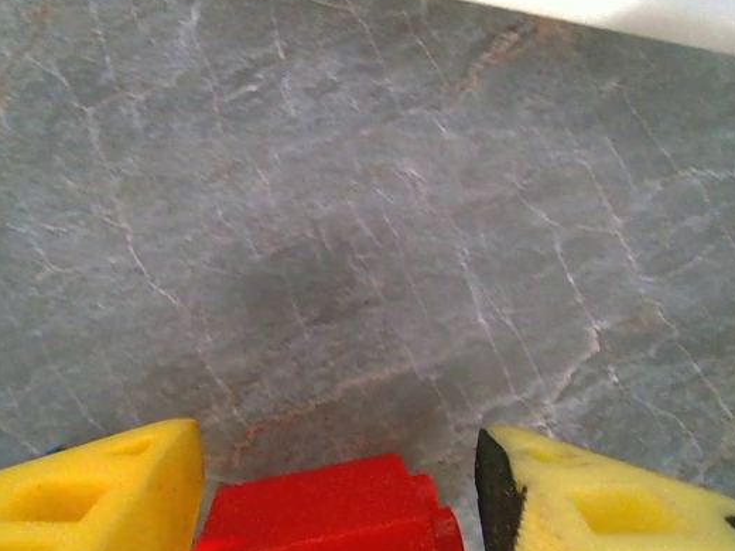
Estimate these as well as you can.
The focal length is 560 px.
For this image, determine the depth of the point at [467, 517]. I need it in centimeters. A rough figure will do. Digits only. 12
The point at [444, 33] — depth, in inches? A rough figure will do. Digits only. 5
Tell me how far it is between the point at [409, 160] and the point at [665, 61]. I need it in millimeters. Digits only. 63
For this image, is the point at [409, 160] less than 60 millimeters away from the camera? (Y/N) N
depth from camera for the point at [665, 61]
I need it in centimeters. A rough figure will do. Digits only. 13
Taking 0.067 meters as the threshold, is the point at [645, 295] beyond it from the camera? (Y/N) Y
